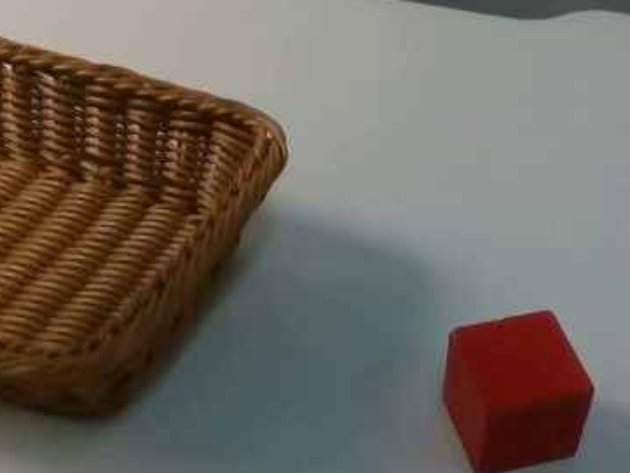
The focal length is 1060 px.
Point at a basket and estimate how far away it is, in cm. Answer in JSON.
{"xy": [35, 212], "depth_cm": 57.6}
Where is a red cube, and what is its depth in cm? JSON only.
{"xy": [520, 390], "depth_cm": 45.2}
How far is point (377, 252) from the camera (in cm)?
58.2
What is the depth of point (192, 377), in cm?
51.9
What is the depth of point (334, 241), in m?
0.588
